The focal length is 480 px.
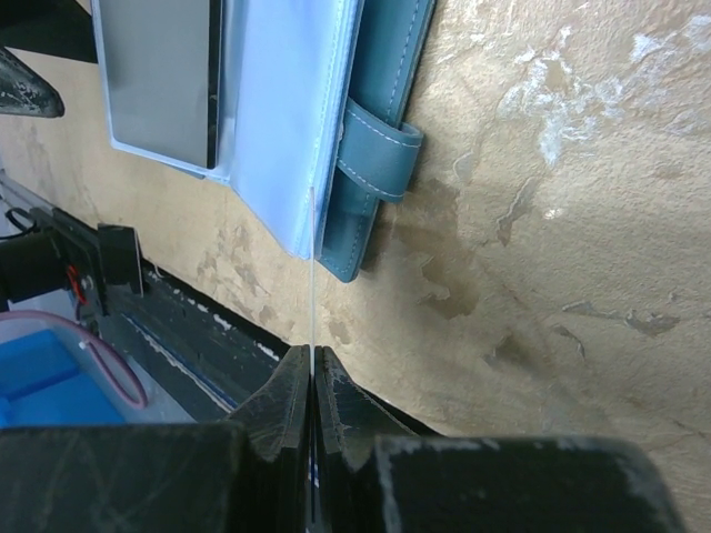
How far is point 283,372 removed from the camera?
111mm

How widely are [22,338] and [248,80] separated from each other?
0.675m

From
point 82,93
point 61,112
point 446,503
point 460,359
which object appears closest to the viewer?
point 446,503

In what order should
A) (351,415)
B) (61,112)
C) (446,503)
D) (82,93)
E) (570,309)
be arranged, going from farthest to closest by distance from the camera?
(82,93) → (61,112) → (570,309) → (351,415) → (446,503)

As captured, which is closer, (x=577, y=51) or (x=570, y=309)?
(x=577, y=51)

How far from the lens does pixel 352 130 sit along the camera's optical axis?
0.478 feet

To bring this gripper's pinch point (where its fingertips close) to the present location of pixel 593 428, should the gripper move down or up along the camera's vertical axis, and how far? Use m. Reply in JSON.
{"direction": "down", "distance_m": 0.018}

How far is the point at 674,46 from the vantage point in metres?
0.102

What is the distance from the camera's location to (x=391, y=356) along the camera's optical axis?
0.633 feet

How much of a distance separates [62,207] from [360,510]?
0.534m

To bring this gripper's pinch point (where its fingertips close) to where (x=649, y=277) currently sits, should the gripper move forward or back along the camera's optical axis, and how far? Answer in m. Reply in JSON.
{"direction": "back", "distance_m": 0.028}

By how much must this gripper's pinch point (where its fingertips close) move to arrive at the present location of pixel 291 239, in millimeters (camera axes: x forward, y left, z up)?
(37, 12, 39)

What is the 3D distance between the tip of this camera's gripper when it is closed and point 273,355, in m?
0.113

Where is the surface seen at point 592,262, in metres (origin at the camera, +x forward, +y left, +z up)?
(0.127, -0.060, 0.001)

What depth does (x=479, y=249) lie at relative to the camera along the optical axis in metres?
0.149

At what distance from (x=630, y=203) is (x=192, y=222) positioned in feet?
0.742

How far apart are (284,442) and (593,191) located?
0.095 m

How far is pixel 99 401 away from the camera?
0.576 m

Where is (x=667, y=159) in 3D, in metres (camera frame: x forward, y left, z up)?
(0.109, -0.067, 0.023)

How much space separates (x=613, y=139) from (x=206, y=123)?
0.154 m

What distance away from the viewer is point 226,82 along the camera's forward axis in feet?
0.625

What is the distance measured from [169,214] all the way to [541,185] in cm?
23.7

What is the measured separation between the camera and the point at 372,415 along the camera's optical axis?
87mm

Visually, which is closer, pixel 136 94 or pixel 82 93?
pixel 136 94

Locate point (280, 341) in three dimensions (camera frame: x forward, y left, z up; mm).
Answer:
(250, 40, -39)

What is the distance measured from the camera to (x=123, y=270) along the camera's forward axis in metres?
0.376

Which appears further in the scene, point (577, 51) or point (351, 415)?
point (577, 51)
